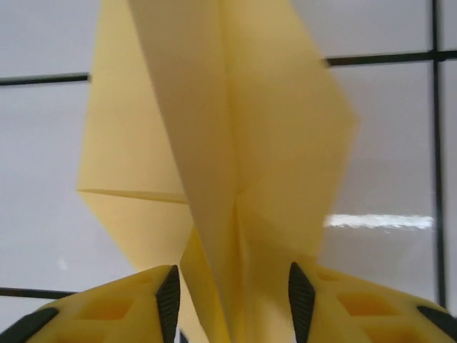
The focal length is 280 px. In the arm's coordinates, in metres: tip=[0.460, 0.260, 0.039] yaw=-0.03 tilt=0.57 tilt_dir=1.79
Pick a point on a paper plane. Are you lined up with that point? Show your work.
Paper plane: at (235, 128)
Spot straight below the gripper: (242, 264)
Gap right in the picture ≈ -0.001 m
Gap up in the picture ≈ 0.055 m
Picture right, in the arm's axes = (cos(yaw), sin(yaw)) = (cos(-0.03), sin(-0.03)) = (1.000, -0.030)
Picture up, in the arm's axes = (-sin(yaw), cos(yaw)) = (0.030, 1.000)
Move = gap right * picture right + gap up * picture up = -0.001 * (1.000, -0.030) + 0.055 * (0.030, 1.000) = (0.001, 0.055) m
New position = tip + move = (0.460, 0.260) + (0.001, 0.055) = (0.461, 0.315) m
Distance to move = sqrt(0.001^2 + 0.055^2) = 0.055 m
Lined up (within 0.02 m)? 0.055 >= 0.02, so no
